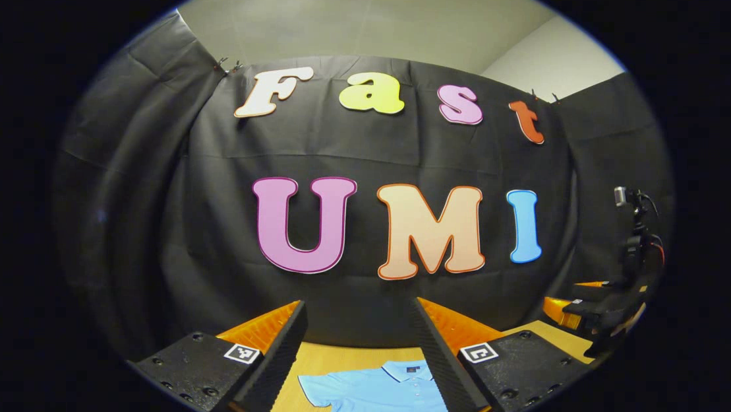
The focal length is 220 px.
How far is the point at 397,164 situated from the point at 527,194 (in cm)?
49.5

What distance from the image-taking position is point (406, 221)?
56.3 cm

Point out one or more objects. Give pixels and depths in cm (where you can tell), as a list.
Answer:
- wooden table [315,365]: 42.2 cm
- light blue polo shirt [378,401]

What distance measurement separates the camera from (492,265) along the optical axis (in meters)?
0.54

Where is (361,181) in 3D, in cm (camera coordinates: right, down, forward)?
(-1.1, -7.9, 59.1)

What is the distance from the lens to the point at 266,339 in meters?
0.08

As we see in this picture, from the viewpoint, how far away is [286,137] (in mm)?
625

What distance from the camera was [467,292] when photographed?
0.53 meters

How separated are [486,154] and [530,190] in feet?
0.77

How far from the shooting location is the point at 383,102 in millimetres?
681

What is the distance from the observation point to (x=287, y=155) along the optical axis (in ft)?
1.99

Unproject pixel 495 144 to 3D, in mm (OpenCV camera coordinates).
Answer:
(485, -260, 647)

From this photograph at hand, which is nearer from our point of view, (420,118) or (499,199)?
(499,199)

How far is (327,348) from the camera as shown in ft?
1.72

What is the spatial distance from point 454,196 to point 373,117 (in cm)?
39.3

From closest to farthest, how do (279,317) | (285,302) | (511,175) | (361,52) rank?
(279,317) < (285,302) < (511,175) < (361,52)

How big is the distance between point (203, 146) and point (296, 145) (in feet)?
1.33

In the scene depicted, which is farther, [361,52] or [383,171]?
[361,52]
